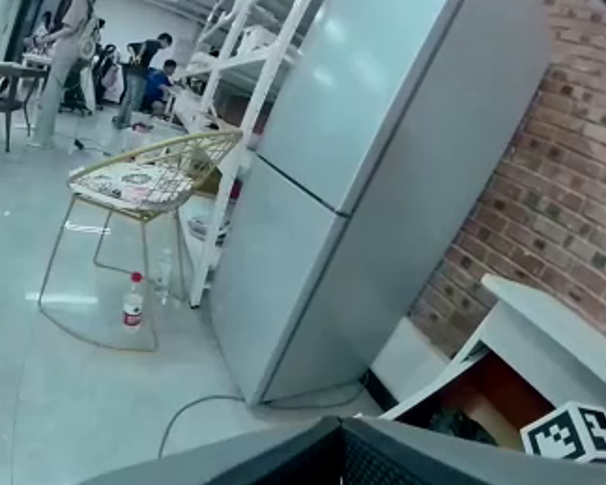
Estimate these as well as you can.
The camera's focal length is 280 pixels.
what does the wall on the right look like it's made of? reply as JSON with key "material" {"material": "brick"}
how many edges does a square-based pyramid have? 8 edges
Given the point at (x=404, y=343) and the silver fridge @ (x=356, y=124), return the one farther from the camera. point at (x=404, y=343)
Give me the range from the camera to the point at (x=146, y=309). I need it in centimetres. 102.5
What is the Euclidean distance between the point at (x=485, y=233) and the silver fridge @ (x=356, y=124) in centimetres? 61.9
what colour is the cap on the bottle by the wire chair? Red
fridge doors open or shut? Both shut
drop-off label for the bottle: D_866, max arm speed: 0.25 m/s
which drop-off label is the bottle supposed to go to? The bottle should go to D_866.
